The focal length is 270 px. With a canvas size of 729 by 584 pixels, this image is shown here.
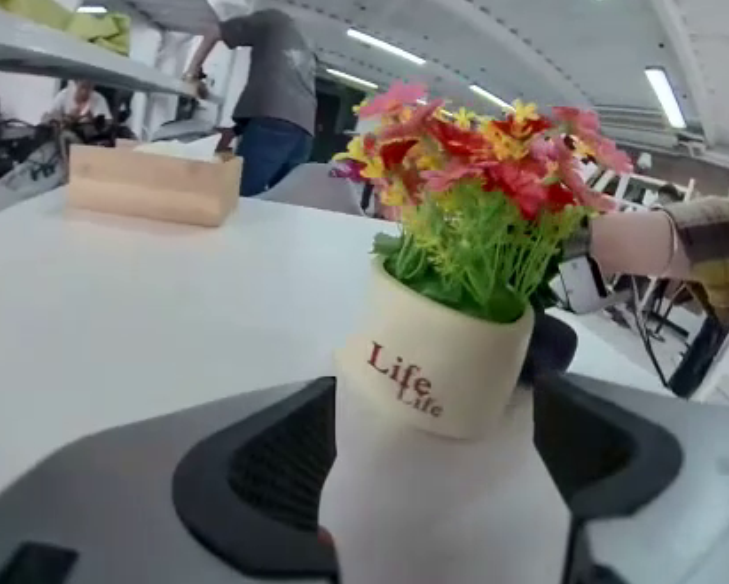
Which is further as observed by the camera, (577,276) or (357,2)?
(357,2)

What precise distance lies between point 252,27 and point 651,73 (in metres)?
3.113

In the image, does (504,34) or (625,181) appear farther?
(625,181)

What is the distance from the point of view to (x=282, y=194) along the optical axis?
1111 mm

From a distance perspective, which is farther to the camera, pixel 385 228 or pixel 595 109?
pixel 595 109

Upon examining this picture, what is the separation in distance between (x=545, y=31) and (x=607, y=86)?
133.1cm

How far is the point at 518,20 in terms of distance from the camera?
1.671 meters

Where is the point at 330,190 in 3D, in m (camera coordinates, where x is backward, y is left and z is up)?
(-1.145, 0.160, 0.437)

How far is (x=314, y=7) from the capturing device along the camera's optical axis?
2.765 meters

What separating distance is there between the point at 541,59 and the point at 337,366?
4245mm

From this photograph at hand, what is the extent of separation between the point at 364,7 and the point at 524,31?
2.208m

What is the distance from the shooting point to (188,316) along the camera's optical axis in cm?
19.6

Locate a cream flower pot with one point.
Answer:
[433,371]

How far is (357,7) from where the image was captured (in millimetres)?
2567

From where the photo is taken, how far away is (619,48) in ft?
3.985

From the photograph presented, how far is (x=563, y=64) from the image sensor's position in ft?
6.771

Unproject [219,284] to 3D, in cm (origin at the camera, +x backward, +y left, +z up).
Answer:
(-23.9, 13.0, 0.3)

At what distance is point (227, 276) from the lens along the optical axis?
25.5 centimetres
